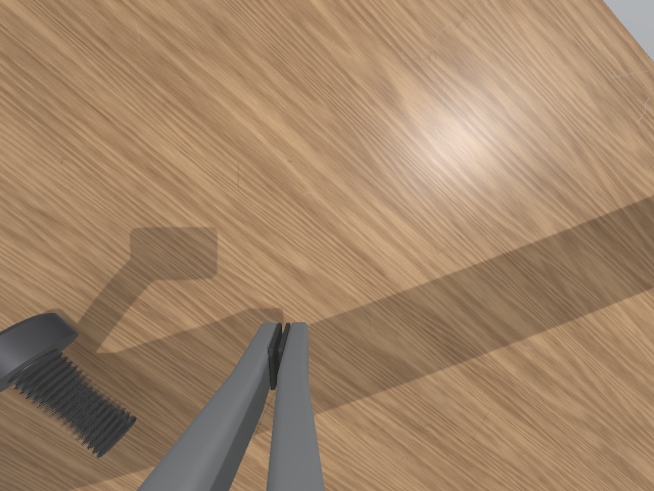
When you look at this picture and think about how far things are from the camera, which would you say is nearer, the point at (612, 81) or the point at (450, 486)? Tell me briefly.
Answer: The point at (612, 81).
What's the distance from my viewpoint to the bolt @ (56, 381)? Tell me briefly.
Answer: It's roughly 121 mm from the lens.
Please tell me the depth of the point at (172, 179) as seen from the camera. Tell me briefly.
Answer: I'd estimate 127 mm.
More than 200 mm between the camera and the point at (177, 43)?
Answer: No.
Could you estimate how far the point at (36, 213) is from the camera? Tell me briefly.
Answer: The point at (36, 213) sits about 129 mm away.
